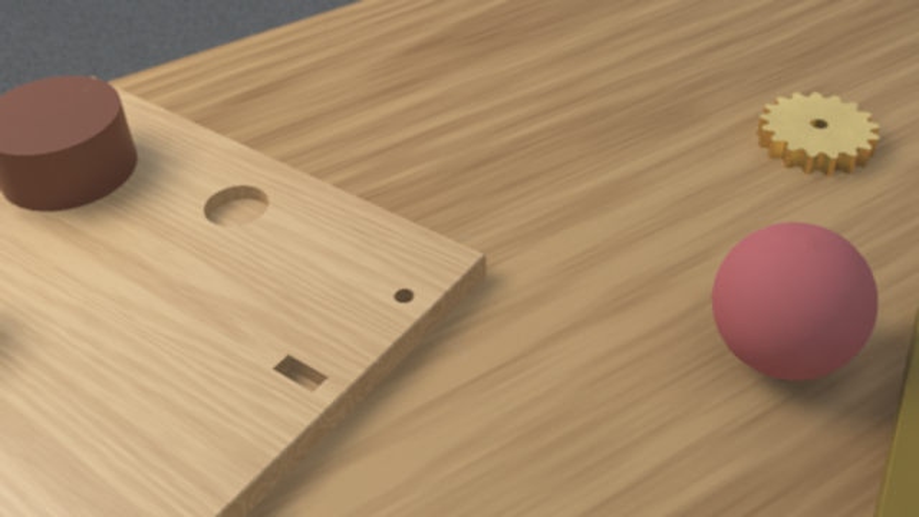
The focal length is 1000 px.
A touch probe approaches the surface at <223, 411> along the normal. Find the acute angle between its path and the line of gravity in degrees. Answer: 0
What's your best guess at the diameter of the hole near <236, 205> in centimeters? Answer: 2.2
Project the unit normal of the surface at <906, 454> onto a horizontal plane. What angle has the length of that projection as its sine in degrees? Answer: 0
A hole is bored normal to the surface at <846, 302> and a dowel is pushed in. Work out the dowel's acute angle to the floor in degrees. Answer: 40
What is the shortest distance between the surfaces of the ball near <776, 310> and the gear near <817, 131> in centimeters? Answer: 6.8
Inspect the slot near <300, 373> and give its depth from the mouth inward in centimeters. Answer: 0.7
